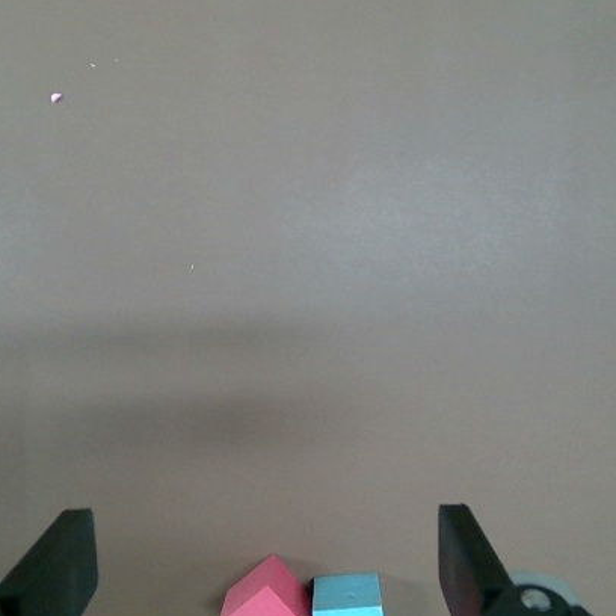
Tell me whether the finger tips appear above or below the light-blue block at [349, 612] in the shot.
In the shot, the finger tips are above the light-blue block at [349, 612].

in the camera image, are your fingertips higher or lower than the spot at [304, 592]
In the camera image, the fingertips appear higher than the spot at [304, 592].

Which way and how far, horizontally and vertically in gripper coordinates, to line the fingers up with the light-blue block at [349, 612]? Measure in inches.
Shift 2.0in right and 9.9in down.

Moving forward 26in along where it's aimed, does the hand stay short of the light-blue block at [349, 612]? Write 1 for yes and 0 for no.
0

